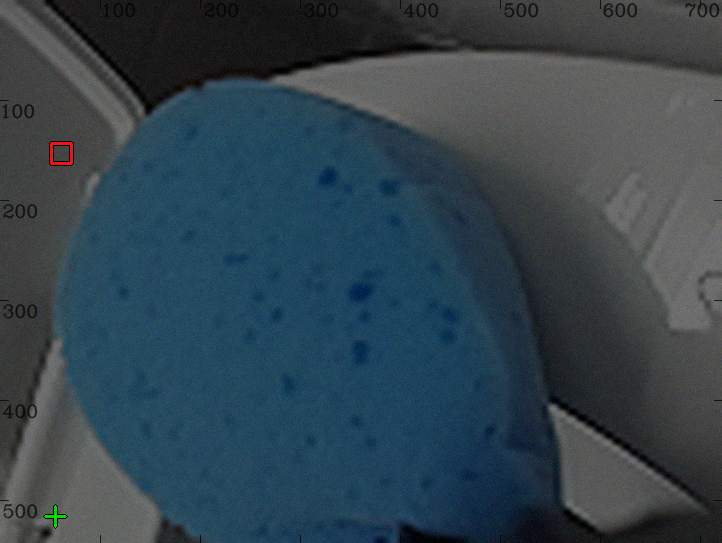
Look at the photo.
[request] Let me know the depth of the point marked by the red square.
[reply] 22.6cm.
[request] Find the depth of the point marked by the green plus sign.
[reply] 24.5cm.
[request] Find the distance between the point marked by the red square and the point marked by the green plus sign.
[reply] 17.2cm.
